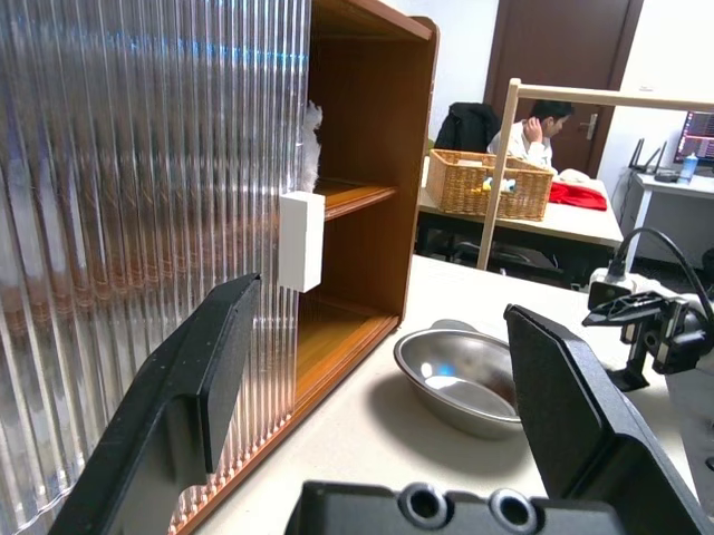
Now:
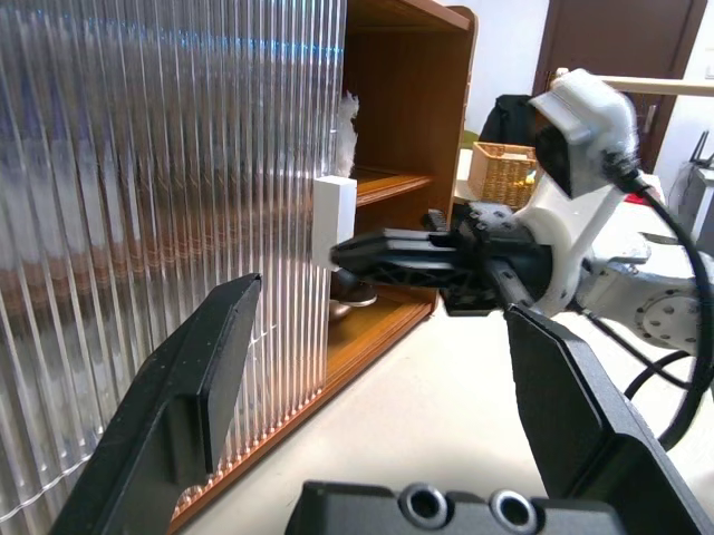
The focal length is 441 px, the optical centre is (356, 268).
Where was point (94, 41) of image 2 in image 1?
[25, 44]
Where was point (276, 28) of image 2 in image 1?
[236, 33]
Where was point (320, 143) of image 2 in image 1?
[285, 157]
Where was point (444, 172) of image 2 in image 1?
[408, 182]
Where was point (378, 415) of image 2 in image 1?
[351, 437]
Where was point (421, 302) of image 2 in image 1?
[388, 315]
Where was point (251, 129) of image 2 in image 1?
[212, 144]
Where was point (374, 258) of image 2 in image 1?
moved
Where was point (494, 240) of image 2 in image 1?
moved
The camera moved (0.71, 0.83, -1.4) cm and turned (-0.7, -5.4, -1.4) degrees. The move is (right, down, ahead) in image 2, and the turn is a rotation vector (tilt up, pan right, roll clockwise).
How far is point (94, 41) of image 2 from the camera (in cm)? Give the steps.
Same point in image 1: (25, 44)
Lens distortion: small
With the camera's turn undone = (25, 44) rotated by (0.7, 5.4, 1.4) degrees = (89, 44)
Disparity in x = 89 - 94 = -5 px, too small to triangulate
Depth by eye ~ 14.6 cm
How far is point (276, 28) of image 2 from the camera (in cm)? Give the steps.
Same point in image 1: (236, 33)
Lens distortion: small
With the camera's turn undone = (236, 33) rotated by (0.7, 5.4, 1.4) degrees = (285, 29)
Disparity in x = 285 - 276 = 9 px, too small to triangulate
Depth by eye ~ 21.3 cm
